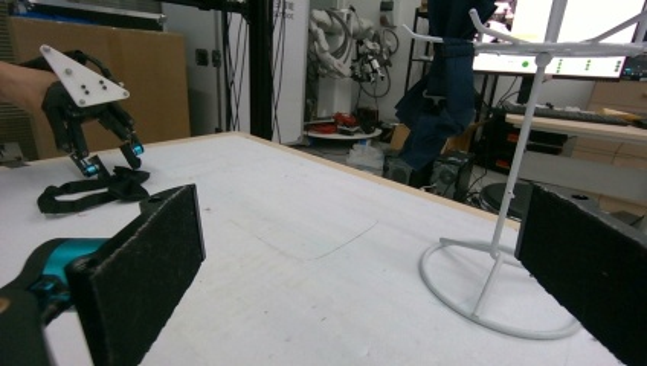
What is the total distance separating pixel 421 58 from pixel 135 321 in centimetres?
323.7

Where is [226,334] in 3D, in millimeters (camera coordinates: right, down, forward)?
(-69, 108, 234)

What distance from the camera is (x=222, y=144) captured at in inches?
26.80

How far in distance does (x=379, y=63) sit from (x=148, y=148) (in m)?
2.90

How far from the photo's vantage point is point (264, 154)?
634mm

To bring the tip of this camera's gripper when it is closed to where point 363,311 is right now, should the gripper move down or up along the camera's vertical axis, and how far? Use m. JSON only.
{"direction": "down", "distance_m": 0.097}

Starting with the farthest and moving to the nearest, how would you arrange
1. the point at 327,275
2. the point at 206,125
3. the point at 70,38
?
the point at 206,125
the point at 70,38
the point at 327,275

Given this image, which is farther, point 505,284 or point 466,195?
point 466,195

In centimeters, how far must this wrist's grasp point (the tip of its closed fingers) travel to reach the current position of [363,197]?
36.4

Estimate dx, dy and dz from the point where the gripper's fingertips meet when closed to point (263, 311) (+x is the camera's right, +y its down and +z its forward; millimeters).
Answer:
(-56, 94, 144)

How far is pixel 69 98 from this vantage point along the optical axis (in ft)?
1.34

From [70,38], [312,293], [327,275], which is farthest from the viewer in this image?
[70,38]

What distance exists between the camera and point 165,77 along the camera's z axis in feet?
6.18

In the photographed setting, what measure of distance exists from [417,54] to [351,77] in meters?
0.71

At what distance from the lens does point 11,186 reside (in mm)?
435

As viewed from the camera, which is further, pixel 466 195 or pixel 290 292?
pixel 466 195

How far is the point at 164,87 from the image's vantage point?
1.89 metres

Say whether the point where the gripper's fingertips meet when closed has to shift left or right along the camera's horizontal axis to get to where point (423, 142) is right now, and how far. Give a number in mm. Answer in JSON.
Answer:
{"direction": "right", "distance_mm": 59}

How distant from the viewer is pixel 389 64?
3.34 m

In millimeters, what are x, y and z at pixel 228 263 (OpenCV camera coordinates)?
(-91, 76, 312)

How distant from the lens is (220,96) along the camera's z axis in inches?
88.11

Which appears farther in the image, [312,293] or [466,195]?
[466,195]

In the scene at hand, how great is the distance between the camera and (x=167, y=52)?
1.86 m

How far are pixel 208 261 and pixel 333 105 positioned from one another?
3.07 meters

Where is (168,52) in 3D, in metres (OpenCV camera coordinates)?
(-0.880, -0.734, 1.865)

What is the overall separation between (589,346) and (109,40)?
206.3cm

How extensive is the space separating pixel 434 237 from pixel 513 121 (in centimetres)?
112.9
